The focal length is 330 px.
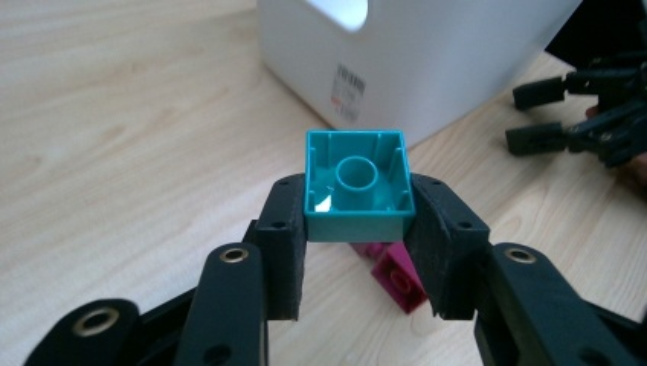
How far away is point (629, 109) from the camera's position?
0.229m

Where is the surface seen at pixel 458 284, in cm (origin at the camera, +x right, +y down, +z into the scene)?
(3.1, 2.3, 7.5)

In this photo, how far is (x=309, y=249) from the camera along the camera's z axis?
198mm

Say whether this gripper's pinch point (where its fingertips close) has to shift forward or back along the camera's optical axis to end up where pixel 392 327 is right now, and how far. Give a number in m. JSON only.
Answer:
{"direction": "forward", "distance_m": 0.065}

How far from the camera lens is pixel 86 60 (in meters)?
0.265

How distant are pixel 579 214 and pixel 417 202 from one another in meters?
0.236

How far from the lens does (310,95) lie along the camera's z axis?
0.821 ft

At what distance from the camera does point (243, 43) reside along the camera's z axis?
1.036 feet

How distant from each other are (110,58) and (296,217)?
27.7 cm

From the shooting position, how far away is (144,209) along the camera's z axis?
0.195 metres

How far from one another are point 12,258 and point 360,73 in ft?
0.690

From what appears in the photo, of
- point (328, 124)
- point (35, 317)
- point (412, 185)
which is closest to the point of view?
point (412, 185)

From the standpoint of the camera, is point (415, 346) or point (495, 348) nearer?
point (495, 348)

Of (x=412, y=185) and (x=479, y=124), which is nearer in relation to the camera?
(x=412, y=185)

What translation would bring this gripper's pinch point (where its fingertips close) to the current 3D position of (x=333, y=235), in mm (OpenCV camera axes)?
(-7, 9, -9)

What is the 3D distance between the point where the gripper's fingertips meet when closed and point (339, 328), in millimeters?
92

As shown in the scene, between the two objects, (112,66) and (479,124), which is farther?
(479,124)

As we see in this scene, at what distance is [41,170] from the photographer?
19.9cm

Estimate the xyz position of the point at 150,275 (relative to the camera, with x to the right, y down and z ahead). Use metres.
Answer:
(-0.091, 0.048, 0.174)

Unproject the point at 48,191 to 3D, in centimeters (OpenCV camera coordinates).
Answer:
(-16.1, 0.5, 19.2)

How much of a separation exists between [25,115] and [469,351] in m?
0.315

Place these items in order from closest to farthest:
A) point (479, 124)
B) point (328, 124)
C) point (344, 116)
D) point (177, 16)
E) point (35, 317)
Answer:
point (35, 317) → point (344, 116) → point (328, 124) → point (479, 124) → point (177, 16)

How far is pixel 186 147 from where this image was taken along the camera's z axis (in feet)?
0.751

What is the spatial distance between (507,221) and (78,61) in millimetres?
352

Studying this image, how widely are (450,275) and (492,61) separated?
20.7 cm

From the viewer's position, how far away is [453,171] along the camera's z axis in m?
0.259

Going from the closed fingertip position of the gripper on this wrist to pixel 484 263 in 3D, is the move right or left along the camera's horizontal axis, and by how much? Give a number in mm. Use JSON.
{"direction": "right", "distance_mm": 26}
